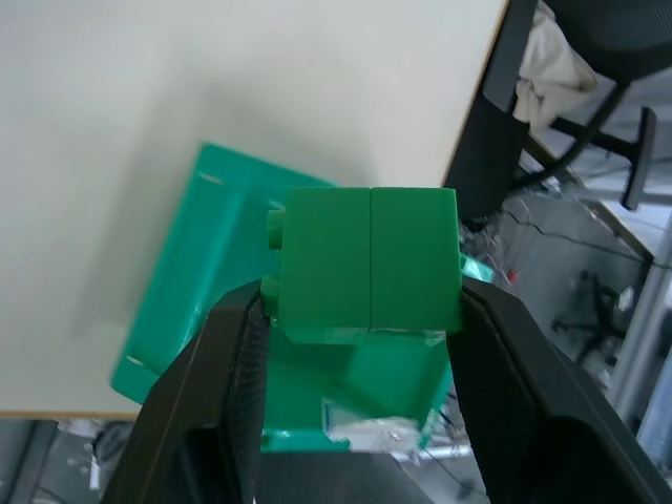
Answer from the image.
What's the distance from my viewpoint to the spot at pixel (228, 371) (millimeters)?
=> 65 millimeters.
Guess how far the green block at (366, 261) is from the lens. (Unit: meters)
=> 0.090 meters.
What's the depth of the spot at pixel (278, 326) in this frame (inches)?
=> 3.5 inches.
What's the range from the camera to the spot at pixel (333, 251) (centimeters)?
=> 9.1 centimeters.
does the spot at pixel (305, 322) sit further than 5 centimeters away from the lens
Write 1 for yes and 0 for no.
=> 1
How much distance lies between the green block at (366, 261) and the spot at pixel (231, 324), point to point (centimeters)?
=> 3.2 centimeters.
